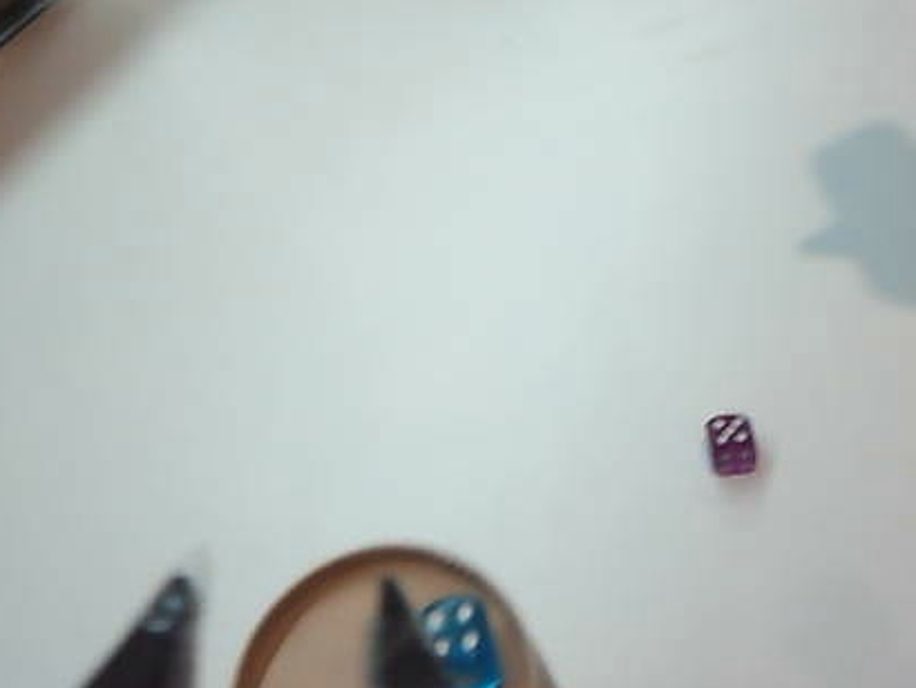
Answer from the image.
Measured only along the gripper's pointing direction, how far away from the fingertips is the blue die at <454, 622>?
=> 49 millimeters
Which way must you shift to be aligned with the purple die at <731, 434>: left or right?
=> right
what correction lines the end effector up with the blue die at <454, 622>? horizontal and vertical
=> right 21 millimeters, down 60 millimeters
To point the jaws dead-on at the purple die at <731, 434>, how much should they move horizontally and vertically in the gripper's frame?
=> right 104 millimeters, down 109 millimeters
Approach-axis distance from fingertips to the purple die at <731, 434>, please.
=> 151 millimeters
